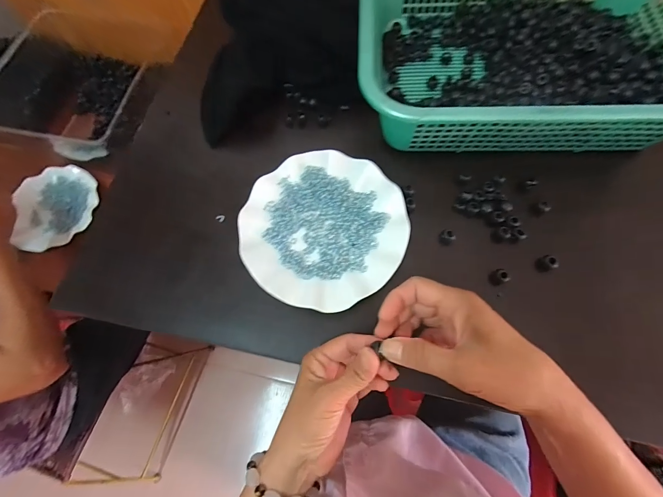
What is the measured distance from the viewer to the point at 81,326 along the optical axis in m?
0.644

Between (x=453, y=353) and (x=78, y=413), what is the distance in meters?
0.755

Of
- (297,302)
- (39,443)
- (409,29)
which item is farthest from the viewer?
(39,443)

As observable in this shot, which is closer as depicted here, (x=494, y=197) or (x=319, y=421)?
(x=319, y=421)

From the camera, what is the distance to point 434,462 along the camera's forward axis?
1.132 feet

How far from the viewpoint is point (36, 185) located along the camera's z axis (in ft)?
2.141

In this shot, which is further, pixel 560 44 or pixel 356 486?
pixel 560 44

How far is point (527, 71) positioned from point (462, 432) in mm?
498

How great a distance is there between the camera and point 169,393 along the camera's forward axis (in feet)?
3.323

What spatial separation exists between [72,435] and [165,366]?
0.389 m

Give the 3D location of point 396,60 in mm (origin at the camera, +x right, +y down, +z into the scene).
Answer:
(91, -263, 443)

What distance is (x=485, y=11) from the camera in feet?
1.443

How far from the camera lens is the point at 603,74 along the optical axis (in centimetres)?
36.6

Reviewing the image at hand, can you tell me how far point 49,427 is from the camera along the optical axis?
0.585 m

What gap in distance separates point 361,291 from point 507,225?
7.23 inches

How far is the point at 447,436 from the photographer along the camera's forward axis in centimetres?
45.2

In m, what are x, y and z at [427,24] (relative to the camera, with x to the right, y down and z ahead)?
(0.140, -0.327, 0.462)

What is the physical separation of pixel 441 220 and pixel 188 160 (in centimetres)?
33.3

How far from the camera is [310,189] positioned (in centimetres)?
37.9

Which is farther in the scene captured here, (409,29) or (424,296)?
(409,29)

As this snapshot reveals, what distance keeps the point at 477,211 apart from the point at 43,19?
3.152 ft

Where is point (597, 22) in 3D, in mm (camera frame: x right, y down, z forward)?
(348, -296, 414)

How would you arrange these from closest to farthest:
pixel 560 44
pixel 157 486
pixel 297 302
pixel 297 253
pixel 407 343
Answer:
pixel 407 343
pixel 297 302
pixel 297 253
pixel 560 44
pixel 157 486
